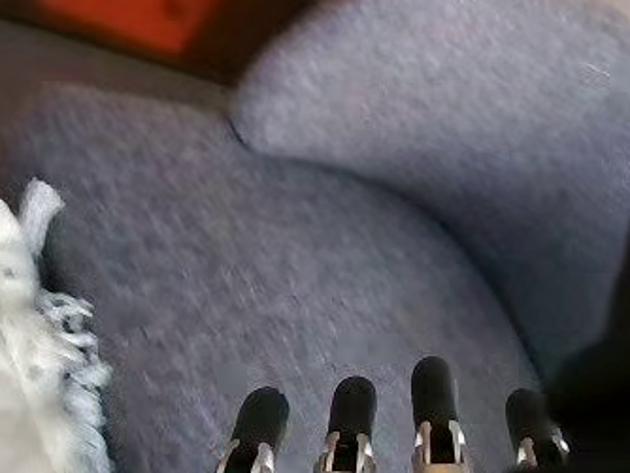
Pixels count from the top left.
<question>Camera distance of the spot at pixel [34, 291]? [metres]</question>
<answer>Looks like 0.432 m.</answer>
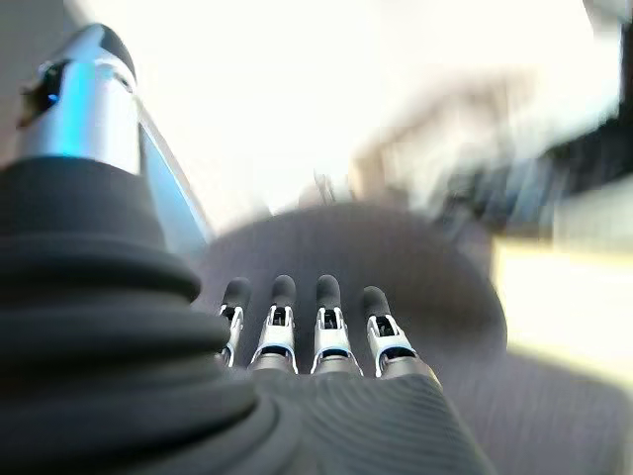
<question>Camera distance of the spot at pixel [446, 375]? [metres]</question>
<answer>Looks like 0.564 m.</answer>
